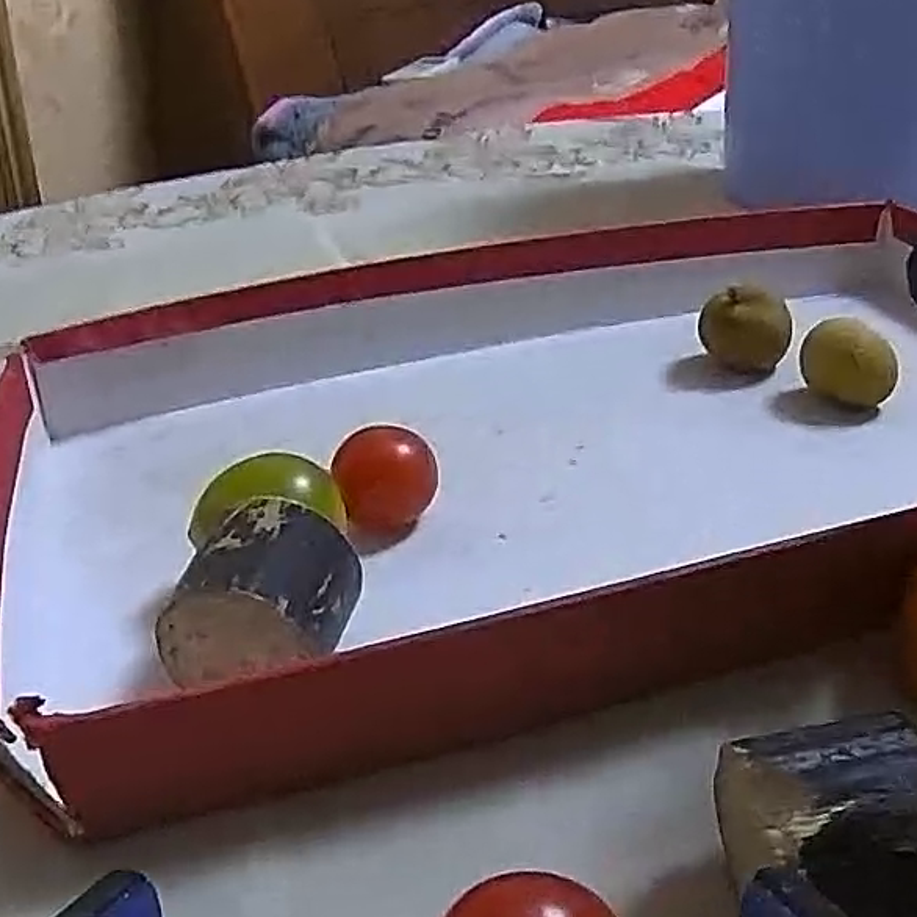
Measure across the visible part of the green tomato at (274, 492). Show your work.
Actual span ≈ 3.2 cm
Endpoints: (195, 503), (337, 484)
Apparent span = √((337 - 195)² + (503 - 484)²) = 143 px
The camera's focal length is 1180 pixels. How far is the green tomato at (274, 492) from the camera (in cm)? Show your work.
Depth = focal length · actual span / apparent span = 1180 · 3.2 / 143 = 26.4 cm
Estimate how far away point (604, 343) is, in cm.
38.1
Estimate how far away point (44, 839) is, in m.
0.208
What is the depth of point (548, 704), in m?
0.219
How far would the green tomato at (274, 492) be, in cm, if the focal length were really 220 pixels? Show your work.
Depth = focal length · actual span / apparent span = 220 · 3.2 / 143 = 4.9 cm
